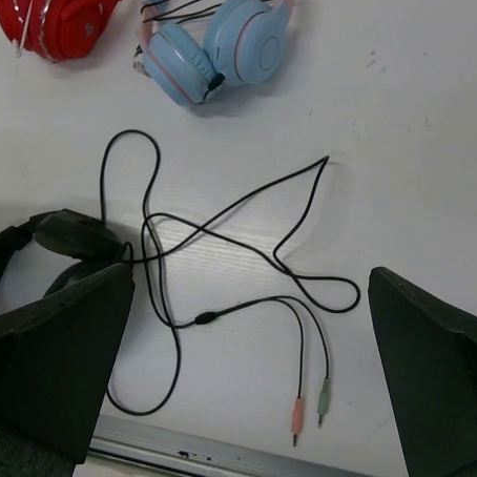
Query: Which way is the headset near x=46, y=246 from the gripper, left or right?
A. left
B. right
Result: A
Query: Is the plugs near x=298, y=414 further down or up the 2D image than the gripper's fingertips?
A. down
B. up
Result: A
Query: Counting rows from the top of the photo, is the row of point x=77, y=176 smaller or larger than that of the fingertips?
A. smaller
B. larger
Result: A
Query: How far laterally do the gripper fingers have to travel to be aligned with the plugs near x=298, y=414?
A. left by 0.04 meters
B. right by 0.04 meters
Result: B
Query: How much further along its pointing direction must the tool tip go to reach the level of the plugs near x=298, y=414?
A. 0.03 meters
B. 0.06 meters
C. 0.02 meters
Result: A
